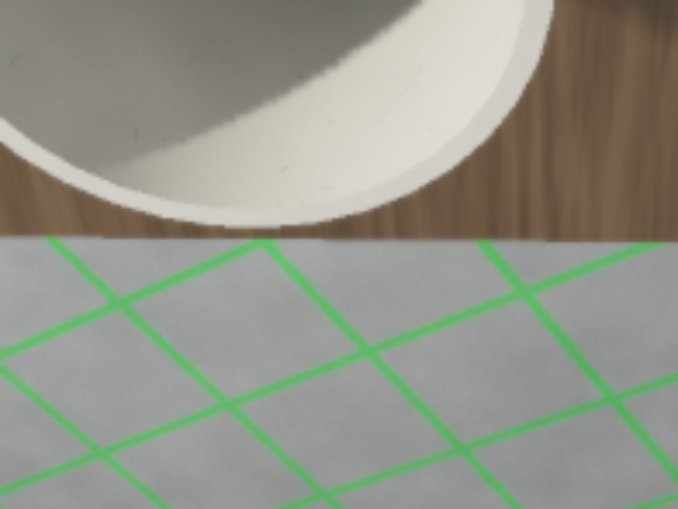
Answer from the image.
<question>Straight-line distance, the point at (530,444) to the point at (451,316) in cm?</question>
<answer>5.0 cm</answer>
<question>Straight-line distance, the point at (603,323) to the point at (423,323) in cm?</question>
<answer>4.1 cm</answer>
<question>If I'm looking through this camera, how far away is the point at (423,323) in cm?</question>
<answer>37.7 cm</answer>
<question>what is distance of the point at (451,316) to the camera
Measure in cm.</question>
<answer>37.4 cm</answer>
